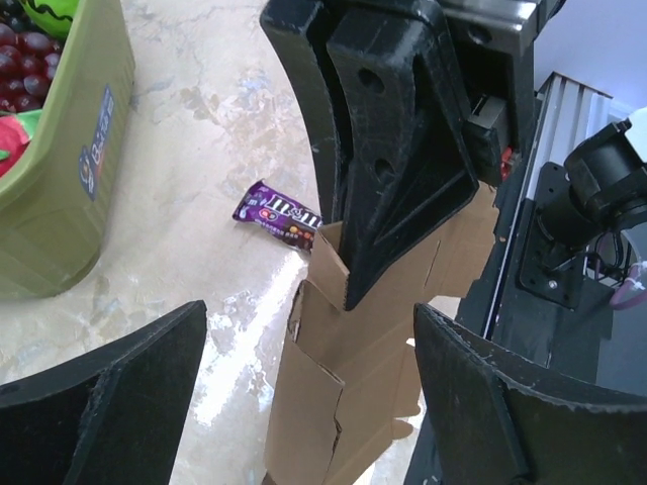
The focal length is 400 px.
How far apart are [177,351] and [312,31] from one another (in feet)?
0.324

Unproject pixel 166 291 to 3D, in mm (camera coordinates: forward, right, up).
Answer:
(383, -160, -45)

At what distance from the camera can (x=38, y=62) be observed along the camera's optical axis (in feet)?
1.250

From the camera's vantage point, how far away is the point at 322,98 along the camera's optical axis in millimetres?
123

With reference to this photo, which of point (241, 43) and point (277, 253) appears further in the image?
point (241, 43)

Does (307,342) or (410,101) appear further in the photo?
(307,342)

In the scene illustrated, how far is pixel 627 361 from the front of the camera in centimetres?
40.9

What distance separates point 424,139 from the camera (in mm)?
138

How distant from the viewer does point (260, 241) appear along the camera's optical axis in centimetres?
42.1

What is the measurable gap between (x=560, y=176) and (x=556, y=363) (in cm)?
25.1

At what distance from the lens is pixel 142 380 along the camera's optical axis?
0.312ft

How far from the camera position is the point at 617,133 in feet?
1.148

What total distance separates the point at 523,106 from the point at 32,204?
0.293 metres

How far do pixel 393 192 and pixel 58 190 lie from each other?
0.868 feet

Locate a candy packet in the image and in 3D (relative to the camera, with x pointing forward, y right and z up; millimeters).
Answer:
[277,214], at (412, -55, 32)

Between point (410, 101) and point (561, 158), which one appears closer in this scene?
point (410, 101)

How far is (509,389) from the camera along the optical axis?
73 mm

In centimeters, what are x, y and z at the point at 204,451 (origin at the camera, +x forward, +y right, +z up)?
(32.7, -10.5, -17.2)
